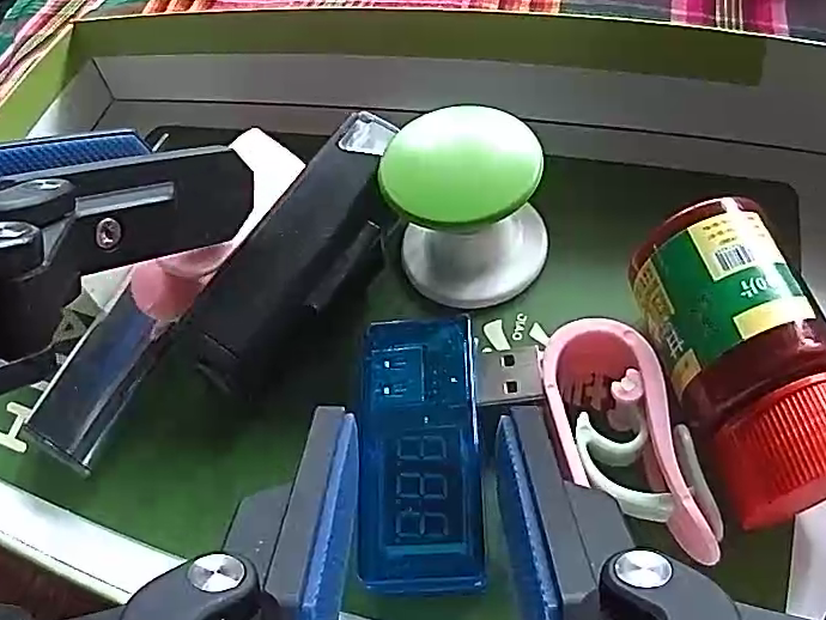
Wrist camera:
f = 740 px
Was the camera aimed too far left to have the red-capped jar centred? yes
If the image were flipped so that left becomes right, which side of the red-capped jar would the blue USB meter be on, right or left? right
